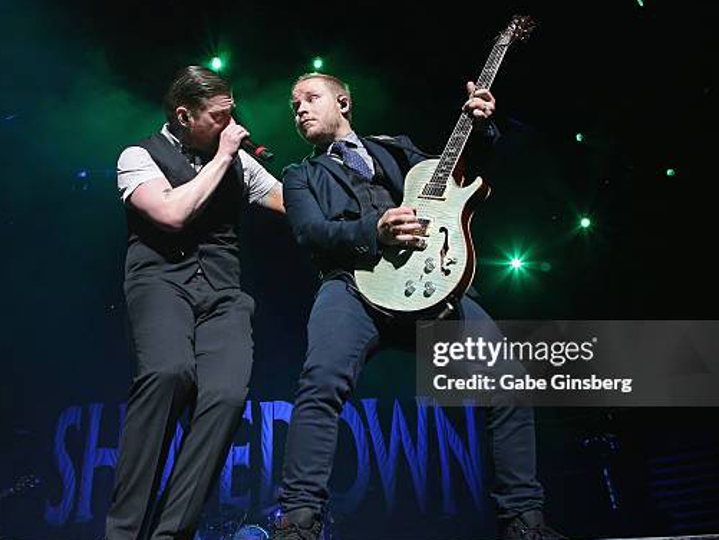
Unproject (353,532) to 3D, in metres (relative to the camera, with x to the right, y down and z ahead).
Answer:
(-0.06, 2.69, 7.85)

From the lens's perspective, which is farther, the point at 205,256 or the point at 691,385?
the point at 691,385

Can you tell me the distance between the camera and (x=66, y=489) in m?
7.66

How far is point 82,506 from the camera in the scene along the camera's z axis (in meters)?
7.62

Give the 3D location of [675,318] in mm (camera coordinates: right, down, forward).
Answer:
(2930, 446, 7181)

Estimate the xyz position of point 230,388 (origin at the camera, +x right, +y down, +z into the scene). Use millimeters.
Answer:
(-462, 423, 2719)

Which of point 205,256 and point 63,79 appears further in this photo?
point 63,79

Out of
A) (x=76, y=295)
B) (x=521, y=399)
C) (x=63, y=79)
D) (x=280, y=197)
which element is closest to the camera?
(x=521, y=399)

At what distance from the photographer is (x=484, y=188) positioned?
9.73 feet

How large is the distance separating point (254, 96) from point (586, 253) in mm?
3662

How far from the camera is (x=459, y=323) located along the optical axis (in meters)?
2.89

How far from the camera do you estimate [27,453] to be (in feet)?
25.7

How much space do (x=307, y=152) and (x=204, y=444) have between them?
17.6 feet

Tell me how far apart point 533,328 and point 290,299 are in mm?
2660

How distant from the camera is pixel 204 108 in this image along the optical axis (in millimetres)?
3160

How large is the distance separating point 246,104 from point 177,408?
5.00 metres

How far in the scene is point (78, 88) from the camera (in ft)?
22.3

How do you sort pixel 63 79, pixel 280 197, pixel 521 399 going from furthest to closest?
pixel 63 79 → pixel 280 197 → pixel 521 399

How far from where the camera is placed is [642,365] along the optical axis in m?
6.80

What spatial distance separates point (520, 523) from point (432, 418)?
19.7 ft

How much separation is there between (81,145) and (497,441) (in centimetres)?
567

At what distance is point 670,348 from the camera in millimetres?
6849

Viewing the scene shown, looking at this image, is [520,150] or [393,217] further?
[520,150]
